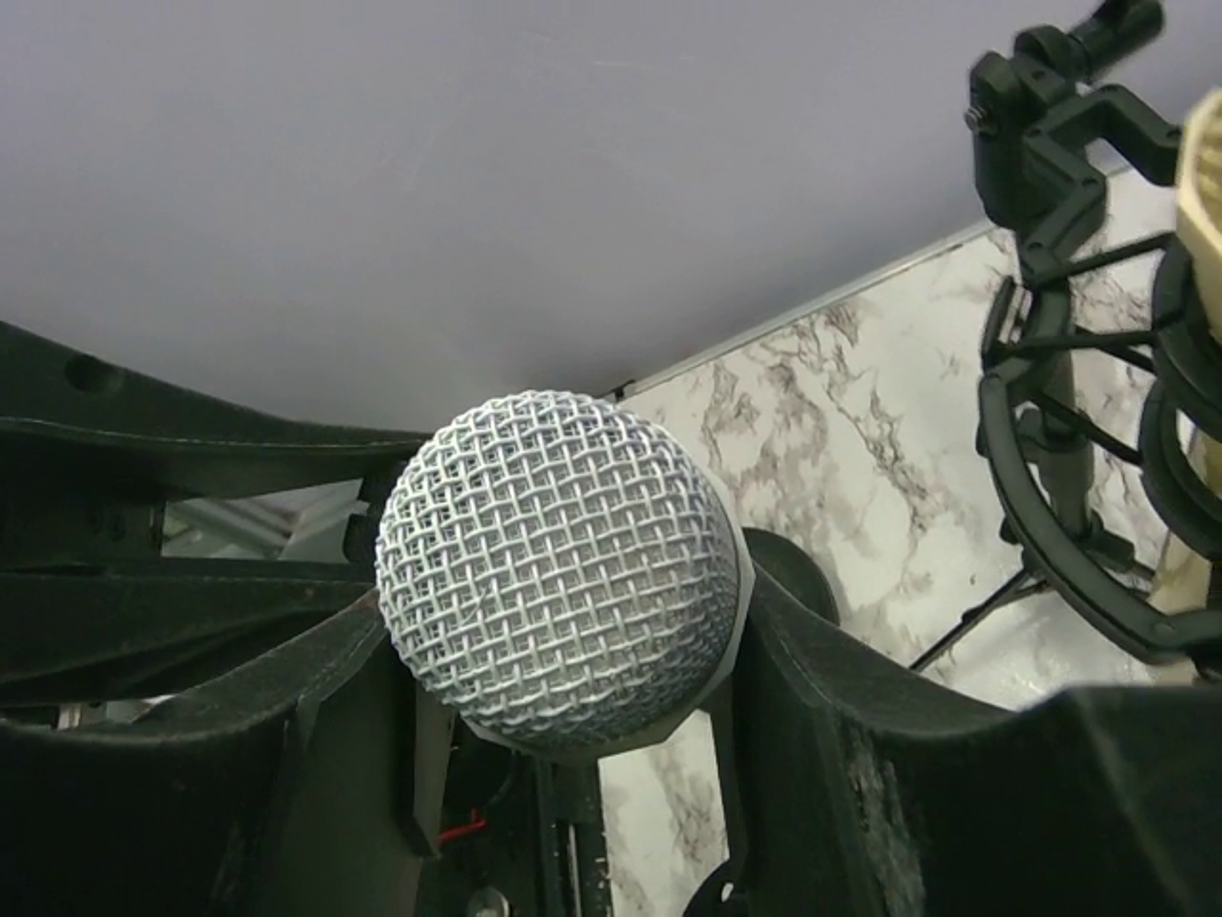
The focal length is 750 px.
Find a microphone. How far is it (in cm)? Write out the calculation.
Position in the image: (566, 574)
Opposite edges: (427, 446), (696, 705)
Size in pixels = √((696 − 427)² + (705 − 446)²) = 373 px
Real size ≈ 4.9 cm
Depth = focal length × real size / size in pixels = 750 × 4.9 / 373 = 9.9 cm
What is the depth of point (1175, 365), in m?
0.100
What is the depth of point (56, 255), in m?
0.477
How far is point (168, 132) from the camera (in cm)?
42.2
